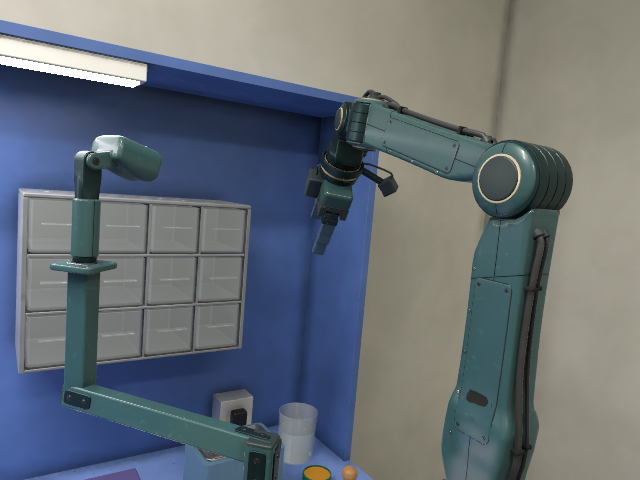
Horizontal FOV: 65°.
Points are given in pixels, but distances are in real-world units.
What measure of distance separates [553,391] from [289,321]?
2.701 ft

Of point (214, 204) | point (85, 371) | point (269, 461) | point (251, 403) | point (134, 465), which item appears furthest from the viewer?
point (251, 403)

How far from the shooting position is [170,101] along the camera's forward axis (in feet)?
3.455

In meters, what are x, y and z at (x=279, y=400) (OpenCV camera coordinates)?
(-0.106, 0.420, 1.302)

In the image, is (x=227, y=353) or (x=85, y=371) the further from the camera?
(x=227, y=353)

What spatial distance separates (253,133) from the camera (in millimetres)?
1165

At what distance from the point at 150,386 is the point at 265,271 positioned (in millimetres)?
368

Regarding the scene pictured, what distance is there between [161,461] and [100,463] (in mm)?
126

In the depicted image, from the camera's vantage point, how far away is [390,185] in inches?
31.02

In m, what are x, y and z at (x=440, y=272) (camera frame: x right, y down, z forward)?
(0.388, 0.105, 1.600)

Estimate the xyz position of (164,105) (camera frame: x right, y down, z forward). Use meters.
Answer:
(-0.327, -0.283, 1.047)

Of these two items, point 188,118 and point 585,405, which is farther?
point 585,405

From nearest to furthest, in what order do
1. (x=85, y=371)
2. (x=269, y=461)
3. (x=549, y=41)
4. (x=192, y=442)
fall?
1. (x=269, y=461)
2. (x=192, y=442)
3. (x=85, y=371)
4. (x=549, y=41)

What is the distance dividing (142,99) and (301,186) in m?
0.423

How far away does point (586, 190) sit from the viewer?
1395mm

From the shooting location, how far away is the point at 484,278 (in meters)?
0.501

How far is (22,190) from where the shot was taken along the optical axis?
2.777 feet

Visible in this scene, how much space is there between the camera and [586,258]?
54.80 inches

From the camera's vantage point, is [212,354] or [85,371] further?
[212,354]

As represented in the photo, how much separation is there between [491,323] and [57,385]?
2.929 ft

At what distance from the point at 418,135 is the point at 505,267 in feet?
0.625

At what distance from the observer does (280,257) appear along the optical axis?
1.248 m

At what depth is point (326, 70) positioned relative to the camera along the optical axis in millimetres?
1273
